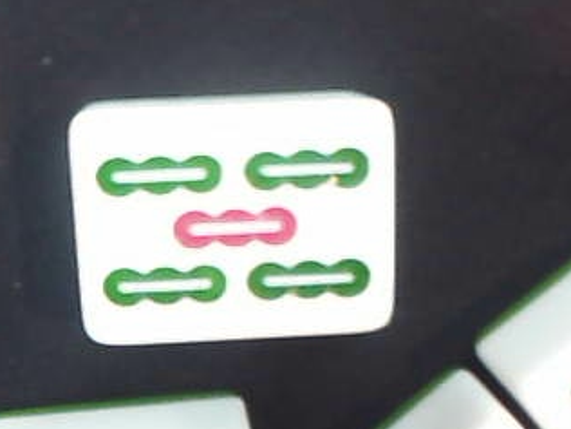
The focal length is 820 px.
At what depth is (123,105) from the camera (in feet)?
0.37

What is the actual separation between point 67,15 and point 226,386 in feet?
0.22

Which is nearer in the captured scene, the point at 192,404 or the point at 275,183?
the point at 275,183

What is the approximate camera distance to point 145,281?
4.52 inches

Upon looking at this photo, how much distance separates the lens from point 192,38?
12.9cm

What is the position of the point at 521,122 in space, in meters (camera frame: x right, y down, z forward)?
(0.039, -0.015, 0.140)

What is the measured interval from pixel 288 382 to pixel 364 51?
0.06 metres

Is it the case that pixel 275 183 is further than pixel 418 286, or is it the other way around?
pixel 418 286

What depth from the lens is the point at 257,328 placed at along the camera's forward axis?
0.12 m

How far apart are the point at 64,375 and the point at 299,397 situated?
41 mm

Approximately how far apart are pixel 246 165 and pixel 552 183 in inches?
2.27

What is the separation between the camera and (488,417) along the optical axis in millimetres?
130

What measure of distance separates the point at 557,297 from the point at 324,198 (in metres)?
0.05

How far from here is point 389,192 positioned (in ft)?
0.39

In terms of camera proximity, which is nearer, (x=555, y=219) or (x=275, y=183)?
(x=275, y=183)

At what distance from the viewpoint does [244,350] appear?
5.56 inches

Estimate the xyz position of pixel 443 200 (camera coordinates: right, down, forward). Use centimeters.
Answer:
(2.6, -0.2, 14.1)

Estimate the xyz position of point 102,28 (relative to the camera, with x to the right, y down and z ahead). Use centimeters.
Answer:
(-2.9, -3.0, 12.7)

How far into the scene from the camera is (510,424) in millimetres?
129

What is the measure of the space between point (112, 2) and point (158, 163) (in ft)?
0.10

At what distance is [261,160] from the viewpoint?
114mm
